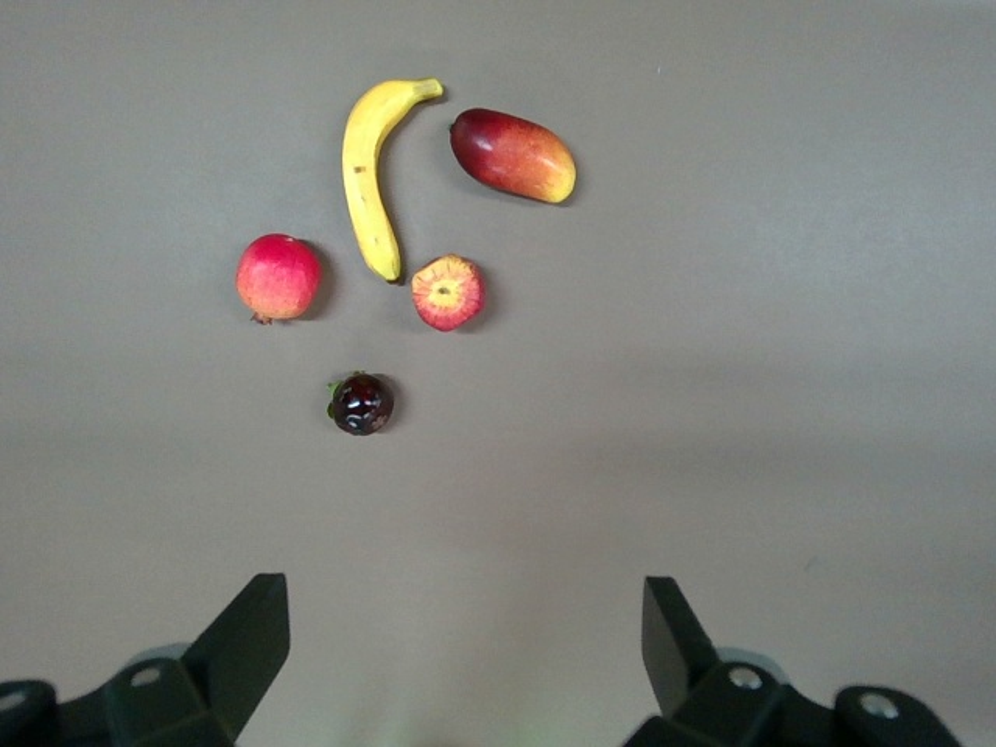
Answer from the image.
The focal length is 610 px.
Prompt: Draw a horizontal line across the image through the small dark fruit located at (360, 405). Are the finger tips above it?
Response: nope

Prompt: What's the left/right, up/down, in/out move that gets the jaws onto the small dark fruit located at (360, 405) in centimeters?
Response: left: 12.7 centimetres, up: 0.2 centimetres, forward: 41.6 centimetres

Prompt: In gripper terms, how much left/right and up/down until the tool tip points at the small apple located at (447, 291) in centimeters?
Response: left: 4.0 centimetres, up: 10.8 centimetres

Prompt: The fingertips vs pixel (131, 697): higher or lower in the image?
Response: higher

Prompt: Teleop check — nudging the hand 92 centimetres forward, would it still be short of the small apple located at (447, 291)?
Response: nope

